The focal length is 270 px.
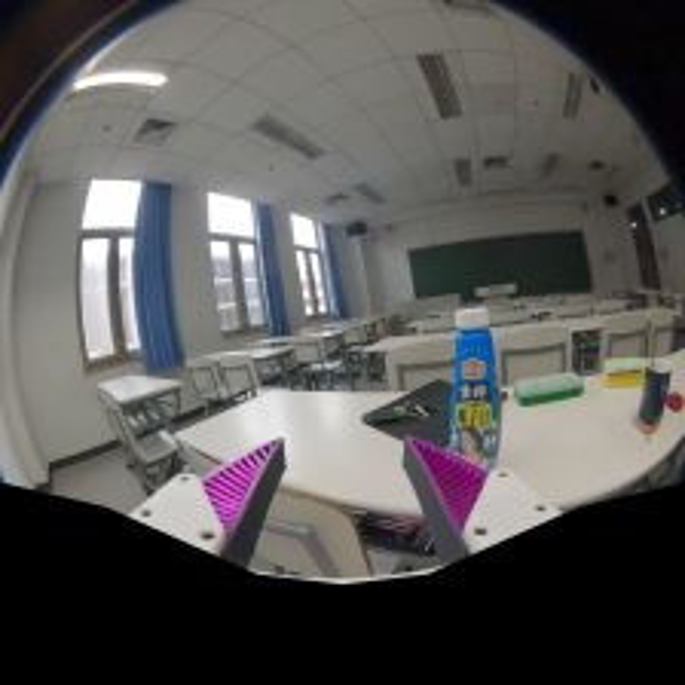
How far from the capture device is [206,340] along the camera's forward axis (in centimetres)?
308.1

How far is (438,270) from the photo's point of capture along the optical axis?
5.806 m

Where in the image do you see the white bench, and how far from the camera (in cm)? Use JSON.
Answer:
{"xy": [337, 444], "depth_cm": 46.3}

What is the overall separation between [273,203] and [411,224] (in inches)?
135.37

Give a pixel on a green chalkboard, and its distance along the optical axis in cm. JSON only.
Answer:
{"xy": [499, 267], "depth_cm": 520.4}

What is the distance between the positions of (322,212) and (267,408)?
4.957m

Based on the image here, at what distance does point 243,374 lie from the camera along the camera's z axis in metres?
1.902

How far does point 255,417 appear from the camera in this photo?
0.649 metres

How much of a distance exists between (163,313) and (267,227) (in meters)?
2.310

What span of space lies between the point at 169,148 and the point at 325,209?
11.289 feet

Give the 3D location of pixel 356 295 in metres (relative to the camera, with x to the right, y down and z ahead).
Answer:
(0.319, -1.113, 6.366)

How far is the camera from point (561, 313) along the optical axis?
5.431ft

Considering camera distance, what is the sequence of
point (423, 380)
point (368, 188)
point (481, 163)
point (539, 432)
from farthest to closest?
point (368, 188)
point (481, 163)
point (423, 380)
point (539, 432)

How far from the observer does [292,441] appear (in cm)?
49.8

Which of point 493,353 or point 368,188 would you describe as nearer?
point 493,353

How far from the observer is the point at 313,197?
4049 millimetres

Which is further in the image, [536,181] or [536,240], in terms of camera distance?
[536,240]

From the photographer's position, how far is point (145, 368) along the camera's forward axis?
2.230 m

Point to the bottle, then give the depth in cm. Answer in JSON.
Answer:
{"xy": [475, 389], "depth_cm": 27.8}

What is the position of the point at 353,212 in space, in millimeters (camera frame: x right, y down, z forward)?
(215, -2710, 5179)
